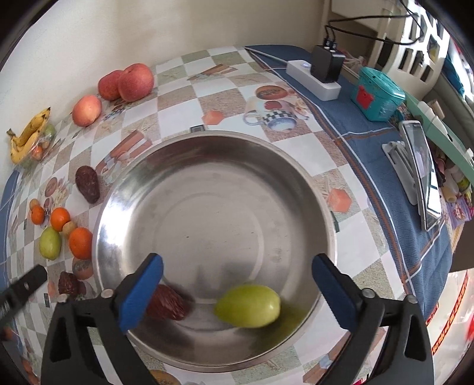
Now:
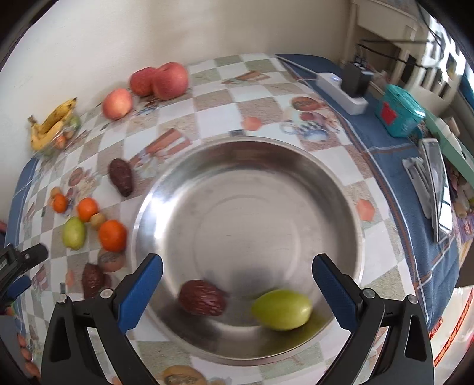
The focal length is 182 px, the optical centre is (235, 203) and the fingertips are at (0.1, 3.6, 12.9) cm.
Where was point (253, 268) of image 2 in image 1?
[214, 269]
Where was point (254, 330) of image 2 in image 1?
[220, 333]
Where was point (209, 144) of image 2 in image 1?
[165, 144]
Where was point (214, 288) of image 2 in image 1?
[175, 292]
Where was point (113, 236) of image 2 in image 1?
[80, 244]
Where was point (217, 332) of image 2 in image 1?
[183, 337]
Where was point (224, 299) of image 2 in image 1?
[187, 303]
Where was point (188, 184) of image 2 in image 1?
[147, 186]
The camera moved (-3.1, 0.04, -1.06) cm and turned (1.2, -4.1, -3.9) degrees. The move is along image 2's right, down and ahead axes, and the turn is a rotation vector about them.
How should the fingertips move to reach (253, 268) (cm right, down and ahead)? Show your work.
Match in image 1: (214, 269)
Lens distortion: small
With the camera's turn undone = (214, 269) rotated by (-1.2, 4.1, 3.9) degrees = (222, 272)
Parallax in x = 222 - 253 = -31 px
Pixels from centre = 222 - 235 = -13 px
Depth = (focal length · move right - pixels from centre · move ahead) / parallax = (182 · (-3.1) - (-13) · (-1.06)) / (-31) = (-564.2 - 13.78) / (-31) = -577.98 / (-31) = 18.6 cm
Right of the camera ≈ 1.9 cm
Down from the camera ≈ 6.9 cm
Offset = (right, down, depth) - fingertips = (1.9, 6.9, 18.6) - (0.1, 3.6, 12.9) = (1.8, 3.3, 5.7) cm
Between the fingers? no
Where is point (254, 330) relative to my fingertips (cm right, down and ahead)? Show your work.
Match in image 1: (220, 333)
Lens distortion: too large to triangulate
Estimated depth ≈ 14.9 cm
Right of the camera ≈ 1.8 cm
Down from the camera ≈ 12.7 cm
Offset = (right, down, depth) - fingertips = (1.8, 12.7, 14.9) - (0.1, 3.6, 12.9) = (1.7, 9.1, 2.0) cm
Between the fingers? no
